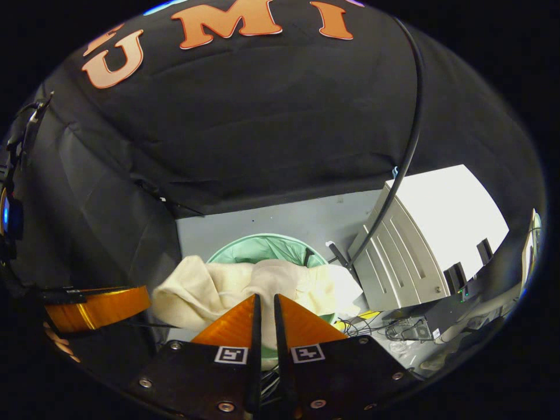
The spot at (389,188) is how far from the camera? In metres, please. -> Around 0.436 m
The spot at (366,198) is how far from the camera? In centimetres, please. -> Around 111.0 cm
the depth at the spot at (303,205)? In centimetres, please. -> Around 113.4 cm
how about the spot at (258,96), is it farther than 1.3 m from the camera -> No
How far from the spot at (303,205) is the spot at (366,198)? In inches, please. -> Around 16.6 in
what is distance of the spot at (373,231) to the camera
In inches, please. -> Around 21.5 in
